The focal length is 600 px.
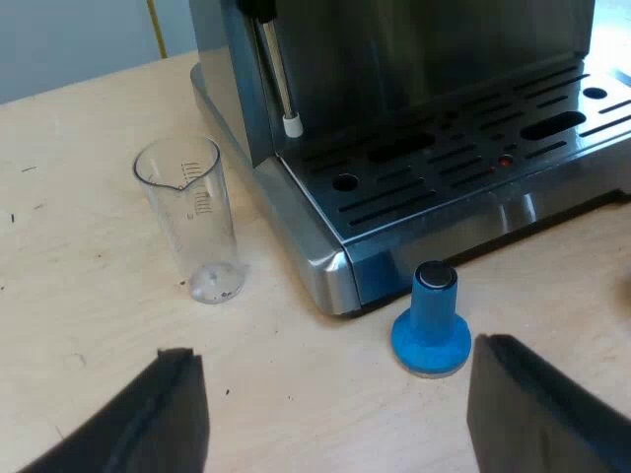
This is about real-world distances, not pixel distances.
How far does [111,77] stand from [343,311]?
45.5 centimetres

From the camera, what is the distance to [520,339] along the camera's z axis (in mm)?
390

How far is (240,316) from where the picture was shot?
42.1cm

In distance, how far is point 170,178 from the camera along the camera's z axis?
394 mm

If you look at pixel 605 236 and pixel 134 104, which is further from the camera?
pixel 134 104

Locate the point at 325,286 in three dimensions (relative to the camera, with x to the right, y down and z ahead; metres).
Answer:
(0.001, 0.022, 0.383)

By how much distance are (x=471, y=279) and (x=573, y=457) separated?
14.16 inches

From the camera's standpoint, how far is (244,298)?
434 mm

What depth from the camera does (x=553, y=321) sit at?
397 mm

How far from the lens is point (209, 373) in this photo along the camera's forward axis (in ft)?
1.279

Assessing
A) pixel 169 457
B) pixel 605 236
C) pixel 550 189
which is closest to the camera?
pixel 169 457

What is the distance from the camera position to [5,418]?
0.379 meters

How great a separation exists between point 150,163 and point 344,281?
0.469 ft

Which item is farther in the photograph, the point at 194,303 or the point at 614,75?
the point at 614,75

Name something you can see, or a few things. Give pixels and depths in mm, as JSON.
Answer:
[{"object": "tamper", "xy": [431, 317], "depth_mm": 347}]

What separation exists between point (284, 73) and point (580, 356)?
0.874 ft

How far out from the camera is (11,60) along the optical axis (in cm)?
88.0

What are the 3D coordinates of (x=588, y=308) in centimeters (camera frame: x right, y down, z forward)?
(17.7, 3.8, 40.3)
